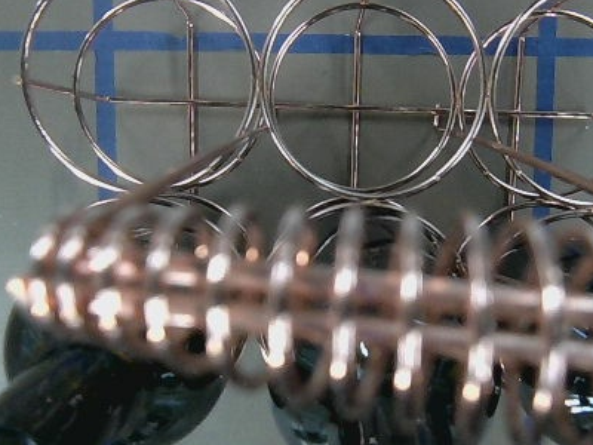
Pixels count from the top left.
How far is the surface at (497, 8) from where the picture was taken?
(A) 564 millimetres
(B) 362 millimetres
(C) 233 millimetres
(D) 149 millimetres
(B)
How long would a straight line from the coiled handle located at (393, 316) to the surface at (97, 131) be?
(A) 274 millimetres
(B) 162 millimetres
(A)
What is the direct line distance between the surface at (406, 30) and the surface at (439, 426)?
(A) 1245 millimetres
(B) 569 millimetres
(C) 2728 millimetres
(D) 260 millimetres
(D)
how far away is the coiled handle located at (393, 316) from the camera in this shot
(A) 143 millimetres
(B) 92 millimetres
(A)
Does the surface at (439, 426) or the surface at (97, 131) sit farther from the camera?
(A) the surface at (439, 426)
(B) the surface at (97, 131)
(B)
